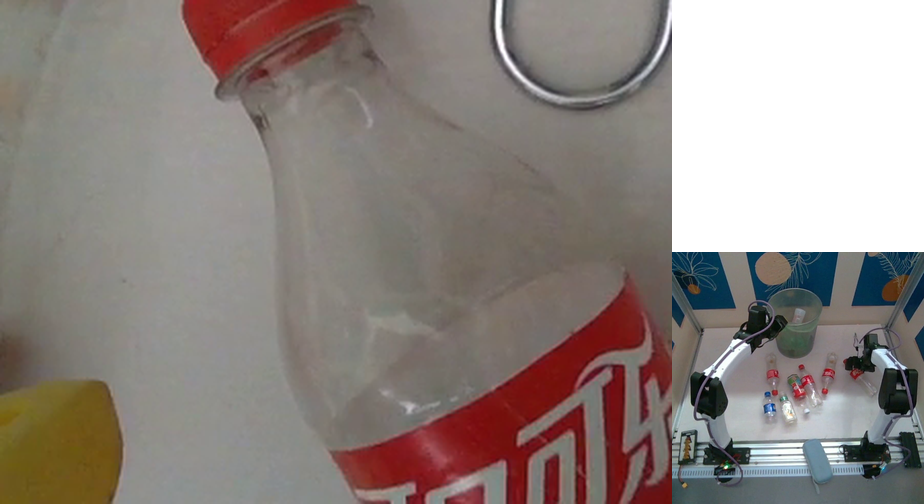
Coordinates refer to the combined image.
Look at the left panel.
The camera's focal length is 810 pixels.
(1) Relative to my fingertips, how far to the side is the red-labelled bottle near 484,343?
Solution: Right 0.2cm.
(2) would 1cm of forward travel leave the gripper short of the red-labelled bottle near 484,343
(Y/N)
Solution: Y.
